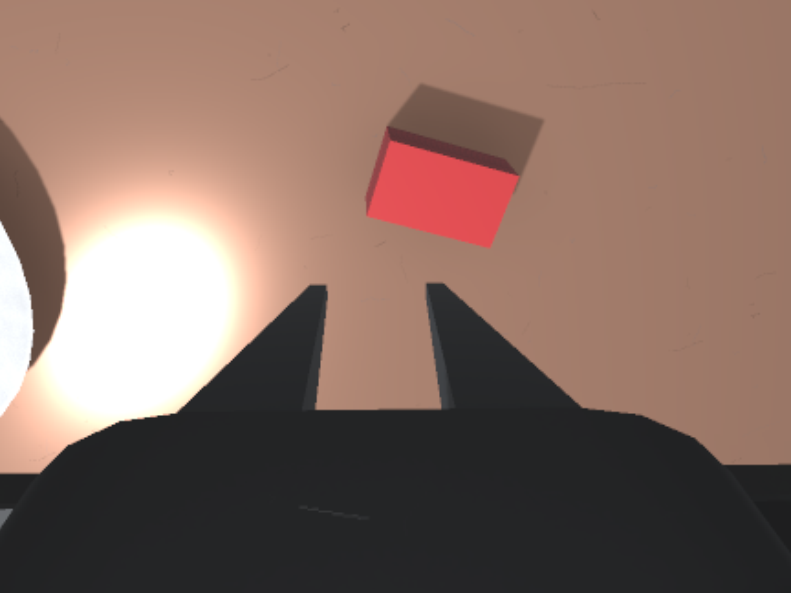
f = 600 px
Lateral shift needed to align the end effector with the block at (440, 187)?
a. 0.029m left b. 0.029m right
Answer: b
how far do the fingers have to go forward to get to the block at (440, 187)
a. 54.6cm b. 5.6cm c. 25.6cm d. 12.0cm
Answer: d
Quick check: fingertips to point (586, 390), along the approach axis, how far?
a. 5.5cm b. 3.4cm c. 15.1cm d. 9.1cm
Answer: c
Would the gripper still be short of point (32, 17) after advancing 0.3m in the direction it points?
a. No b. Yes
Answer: a
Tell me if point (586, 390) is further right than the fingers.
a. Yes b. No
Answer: a
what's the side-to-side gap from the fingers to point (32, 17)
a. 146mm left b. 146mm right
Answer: a
